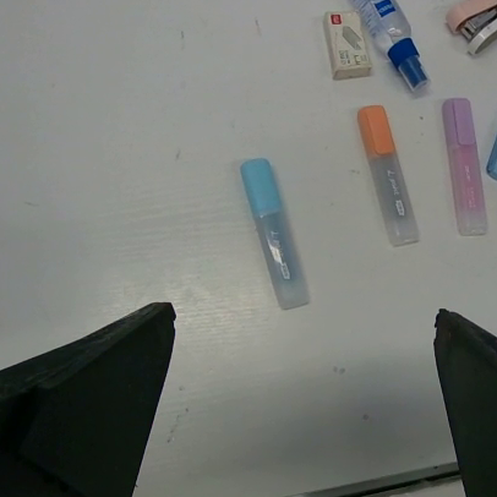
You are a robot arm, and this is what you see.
How much left-right adjustment before the fingers are lined up with the blue marker at (260, 180)?
A: 42 mm right
B: 42 mm left

B

how far left-right is the small white staple box at (347, 42) relative to the hand
A: 25 mm right
B: 25 mm left

A

How should I move, left or right, to get my gripper in line with the pink stapler?
A: right
B: left

A

